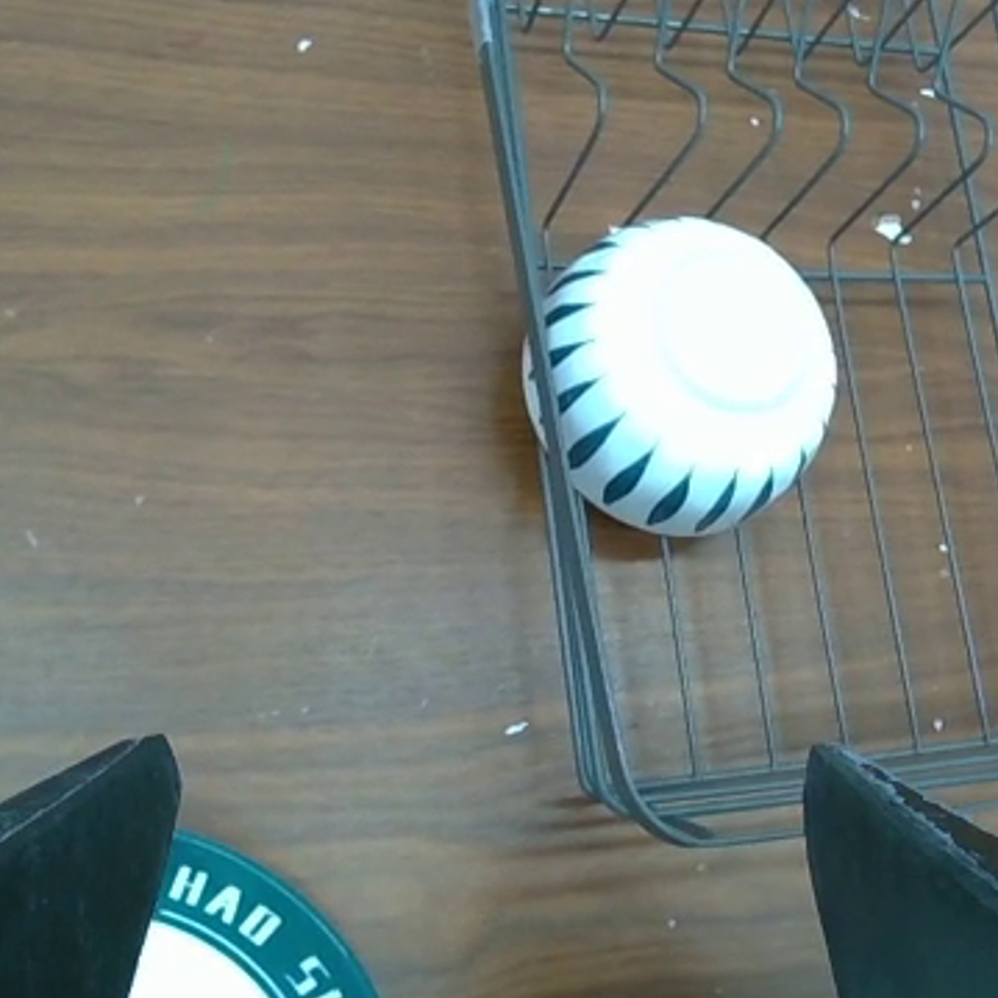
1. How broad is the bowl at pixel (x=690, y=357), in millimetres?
98 millimetres
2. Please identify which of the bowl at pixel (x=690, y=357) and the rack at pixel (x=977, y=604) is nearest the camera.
The bowl
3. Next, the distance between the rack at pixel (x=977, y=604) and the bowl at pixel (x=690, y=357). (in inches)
7.3 inches
